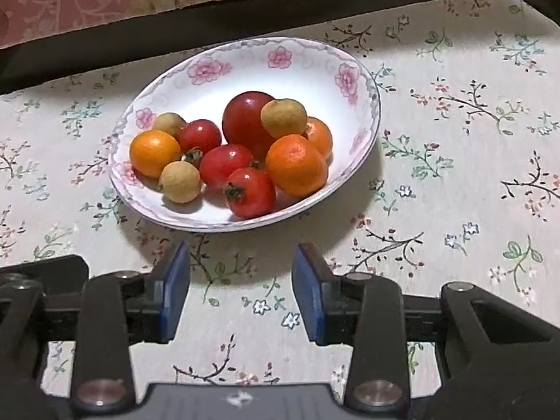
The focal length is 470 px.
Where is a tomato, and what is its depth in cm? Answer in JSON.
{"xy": [249, 116], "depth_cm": 29.4}
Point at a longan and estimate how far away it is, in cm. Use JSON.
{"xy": [180, 181], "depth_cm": 28.2}
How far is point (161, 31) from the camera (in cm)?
42.2
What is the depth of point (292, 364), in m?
0.213
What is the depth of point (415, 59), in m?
0.355
